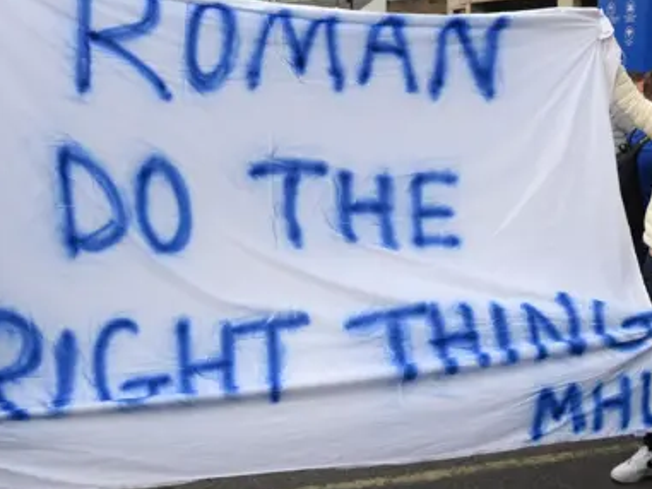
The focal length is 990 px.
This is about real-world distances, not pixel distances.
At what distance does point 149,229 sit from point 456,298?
116 cm

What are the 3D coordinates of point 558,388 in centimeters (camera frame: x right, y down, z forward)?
(89, 55, 375)

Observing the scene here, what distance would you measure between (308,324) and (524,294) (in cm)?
86

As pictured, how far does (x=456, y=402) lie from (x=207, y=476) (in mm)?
942

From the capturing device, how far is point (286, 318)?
3511 mm

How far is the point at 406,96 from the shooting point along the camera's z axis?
146 inches

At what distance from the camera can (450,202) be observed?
12.3ft

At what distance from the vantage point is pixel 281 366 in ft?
11.4

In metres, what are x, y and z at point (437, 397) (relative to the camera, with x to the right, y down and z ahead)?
(0.41, 0.56, 3.62)

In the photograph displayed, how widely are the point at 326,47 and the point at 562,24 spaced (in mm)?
995

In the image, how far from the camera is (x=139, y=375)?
11.0ft

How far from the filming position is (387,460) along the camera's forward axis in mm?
3608

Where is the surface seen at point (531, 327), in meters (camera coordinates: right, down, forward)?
(0.78, 0.32, 3.74)

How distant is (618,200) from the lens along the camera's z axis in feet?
12.9

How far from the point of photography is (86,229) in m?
3.31

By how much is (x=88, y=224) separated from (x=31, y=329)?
0.39 meters

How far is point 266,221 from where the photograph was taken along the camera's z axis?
3515 millimetres

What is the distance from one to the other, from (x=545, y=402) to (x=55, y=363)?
1.80 meters
